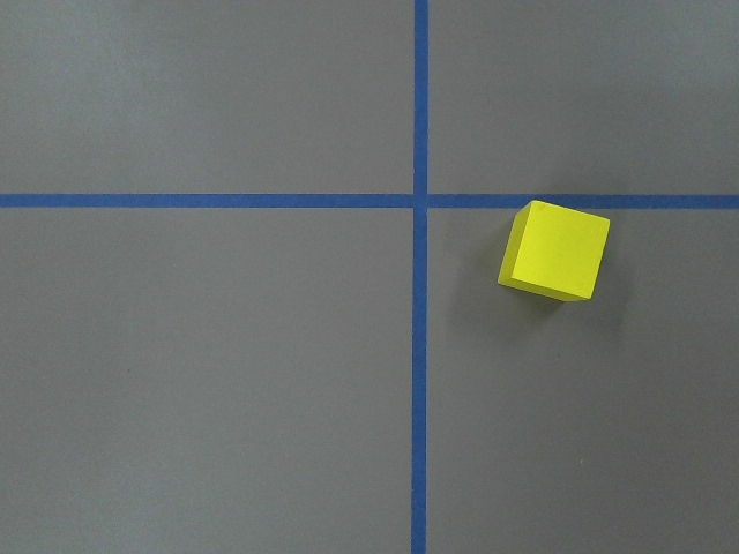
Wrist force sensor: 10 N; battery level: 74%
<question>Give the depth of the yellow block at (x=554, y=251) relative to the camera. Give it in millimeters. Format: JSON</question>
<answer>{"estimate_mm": 326}</answer>
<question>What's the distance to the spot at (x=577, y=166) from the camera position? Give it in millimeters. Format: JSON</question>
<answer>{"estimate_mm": 376}</answer>
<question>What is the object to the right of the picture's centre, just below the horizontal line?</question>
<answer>It is a yellow cube-shaped block.</answer>
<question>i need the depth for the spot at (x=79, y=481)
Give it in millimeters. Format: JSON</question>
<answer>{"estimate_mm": 382}</answer>
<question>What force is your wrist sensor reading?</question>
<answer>Your wrist force sensor reads 10 N.</answer>
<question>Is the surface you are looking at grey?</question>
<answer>Yes, it is grey.</answer>
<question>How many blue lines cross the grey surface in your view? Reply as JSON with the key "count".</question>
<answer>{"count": 2}</answer>
